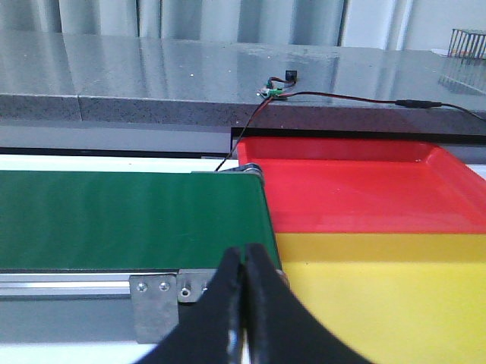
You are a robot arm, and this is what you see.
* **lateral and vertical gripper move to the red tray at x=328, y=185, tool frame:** Right by 5 inches, down by 5 inches.
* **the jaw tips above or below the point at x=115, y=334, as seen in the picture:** Above.
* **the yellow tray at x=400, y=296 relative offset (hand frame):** Right by 6 inches, down by 6 inches, forward by 7 inches.
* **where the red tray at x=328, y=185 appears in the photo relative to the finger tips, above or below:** Above.
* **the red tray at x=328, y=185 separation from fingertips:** 17 inches.
